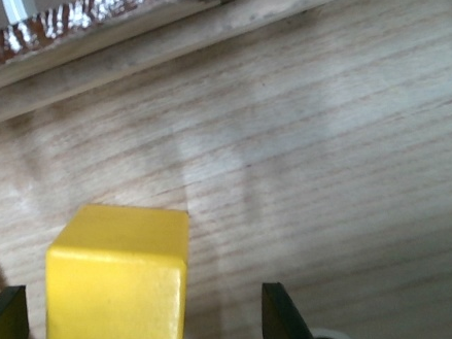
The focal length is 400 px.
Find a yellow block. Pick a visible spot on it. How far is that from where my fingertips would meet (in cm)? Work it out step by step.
Where the fingertips would meet: pixel (145, 291), depth ~ 16.4 cm
Yellow block: pixel (117, 260), depth ~ 13.4 cm
Ahead = object depth - fingertip depth = 13.4 - 16.4 = -3.0 cm
Right of the fingertips ~ -0.7 cm
Down from the fingertips ~ -2.1 cm
Total distance = sqrt(ahead**2 + right**2 + down**2) = sqrt((-3.0)**2 + (-0.7)**2 + (-2.1)**2) = 3.7 cm
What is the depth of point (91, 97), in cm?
17.2
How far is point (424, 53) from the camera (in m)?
0.161
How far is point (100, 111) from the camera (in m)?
0.173
